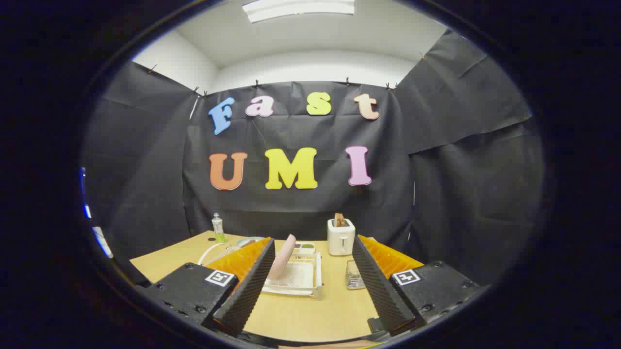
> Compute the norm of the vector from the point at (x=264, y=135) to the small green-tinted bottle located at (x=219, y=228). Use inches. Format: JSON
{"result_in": 29.6}
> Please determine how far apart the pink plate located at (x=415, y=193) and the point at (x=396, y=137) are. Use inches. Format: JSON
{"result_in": null}
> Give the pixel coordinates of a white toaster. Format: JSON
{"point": [340, 236]}
